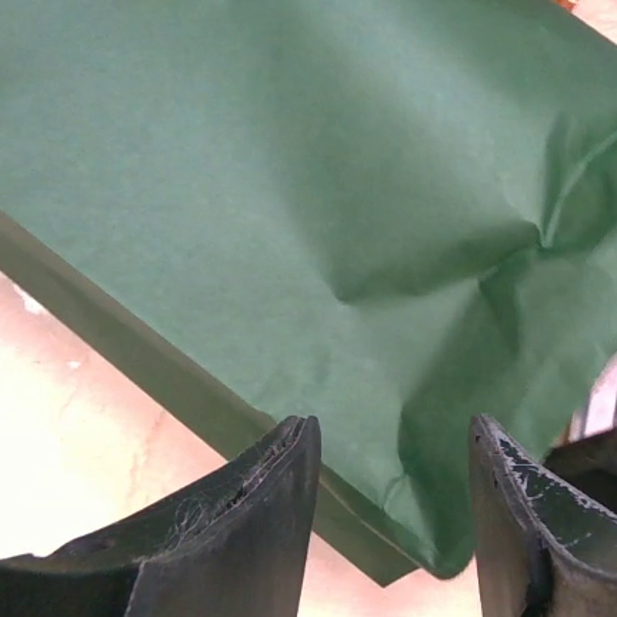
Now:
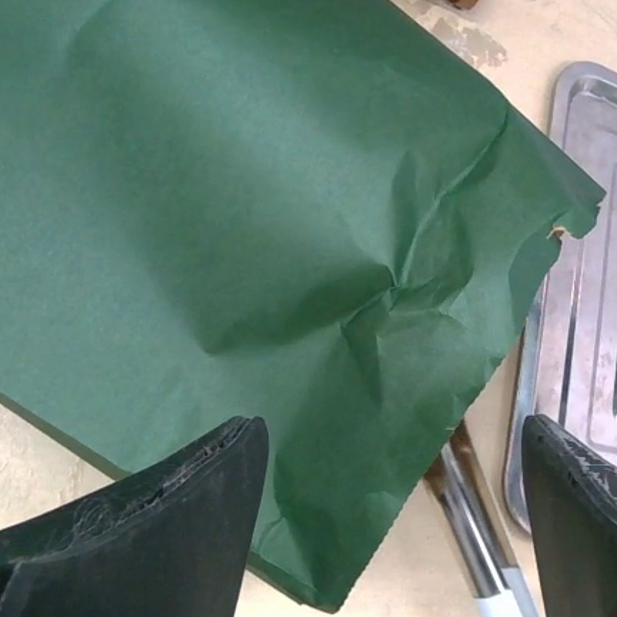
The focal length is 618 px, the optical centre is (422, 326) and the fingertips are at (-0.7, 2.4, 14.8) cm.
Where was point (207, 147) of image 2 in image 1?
[363, 90]
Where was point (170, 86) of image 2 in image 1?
[331, 26]
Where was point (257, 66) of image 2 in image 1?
[418, 12]
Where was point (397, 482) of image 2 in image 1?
[532, 436]
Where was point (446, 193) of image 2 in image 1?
[593, 157]
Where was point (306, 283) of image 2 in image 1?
[449, 236]
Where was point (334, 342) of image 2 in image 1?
[472, 296]
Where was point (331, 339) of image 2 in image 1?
[468, 294]
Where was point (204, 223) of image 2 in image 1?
[353, 167]
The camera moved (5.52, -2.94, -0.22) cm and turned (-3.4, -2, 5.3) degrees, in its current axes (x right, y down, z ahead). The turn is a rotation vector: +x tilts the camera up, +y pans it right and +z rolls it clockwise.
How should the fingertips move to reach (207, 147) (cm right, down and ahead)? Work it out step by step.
Match in image 1: (363, 90)
Lens distortion: small
Without the rotation = (363, 90) rotated by (3.4, 2, -5.3) degrees = (360, 54)
Shift in x = 360 - 207 = 153 px
Pixels from centre = 360 - 422 = -62 px
Depth = (focal length · move right - pixels from centre · move ahead) / shift = (618 · 5.52 - (-62) · (-0.22)) / 153 = (3411.36 - 13.64) / 153 = 3397.72 / 153 = 22.2 cm
Right of the camera = (x - centre x) · depth / focal length = (207 - 422) · 22.2 / 618 = -7.7 cm
Down from the camera = (y - centre y) · depth / focal length = (147 - 326) · 22.2 / 618 = -6.4 cm
Offset = (right, down, depth) - fingertips = (-7.7, -6.4, 22.2) - (-0.7, 2.4, 14.8) = (-7.0, -8.8, 7.4) cm
Between the fingers? no
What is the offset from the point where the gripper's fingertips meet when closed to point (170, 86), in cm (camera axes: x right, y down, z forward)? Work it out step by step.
Match in image 1: (331, 26)
Lens distortion: small
Without the rotation = (331, 26) rotated by (3.4, 2, -5.3) degrees = (321, -10)
Shift in x = 321 - 170 = 151 px
Pixels from centre = 321 - 422 = -101 px
Depth = (focal length · move right - pixels from centre · move ahead) / shift = (618 · 5.52 - (-101) · (-0.22)) / 151 = (3411.36 - 22.22) / 151 = 3389.14 / 151 = 22.4 cm
Right of the camera = (x - centre x) · depth / focal length = (170 - 422) · 22.4 / 618 = -9.1 cm
Down from the camera = (y - centre y) · depth / focal length = (86 - 326) · 22.4 / 618 = -8.7 cm
Offset = (right, down, depth) - fingertips = (-9.1, -8.7, 22.4) - (-0.7, 2.4, 14.8) = (-8.4, -11.1, 7.6) cm
Between the fingers? no
